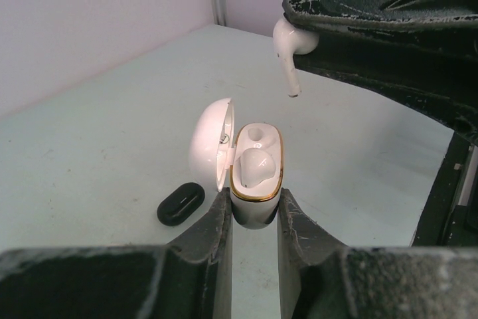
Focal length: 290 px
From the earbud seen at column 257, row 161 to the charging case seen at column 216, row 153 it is 1.8 centimetres.
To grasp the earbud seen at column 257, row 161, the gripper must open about 1.4 centimetres.
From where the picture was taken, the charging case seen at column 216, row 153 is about 10.9 centimetres away.
